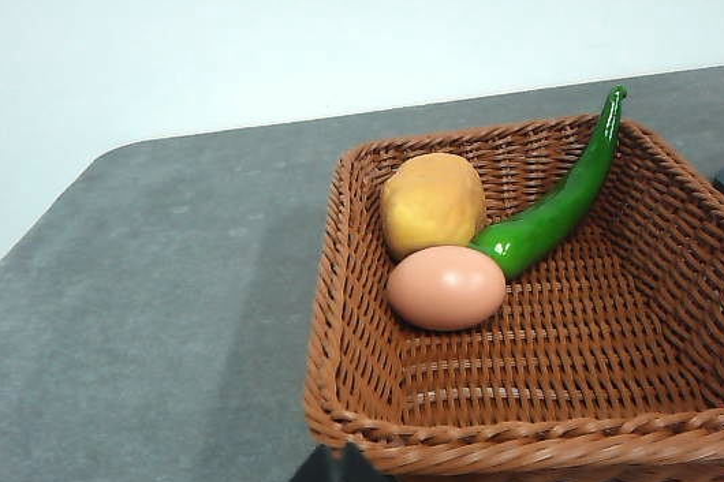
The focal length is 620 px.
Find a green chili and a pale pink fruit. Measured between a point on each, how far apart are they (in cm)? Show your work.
Green chili: pixel (560, 202), depth ~ 36.6 cm
Pale pink fruit: pixel (446, 287), depth ~ 30.1 cm
Difference across the image ~ 9.4 cm
Depth difference = 36.6 - 30.1 = 6.5 cm
Straight-line distance = sqrt(difference across the image**2 + depth difference**2) = sqrt(9.4**2 + 6.5**2) = 11.4 cm
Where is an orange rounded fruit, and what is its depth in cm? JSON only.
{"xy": [435, 202], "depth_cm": 34.3}
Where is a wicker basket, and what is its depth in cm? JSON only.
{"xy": [545, 443], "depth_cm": 19.1}
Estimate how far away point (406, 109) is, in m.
0.687
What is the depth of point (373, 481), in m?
0.104
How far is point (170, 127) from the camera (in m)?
0.699
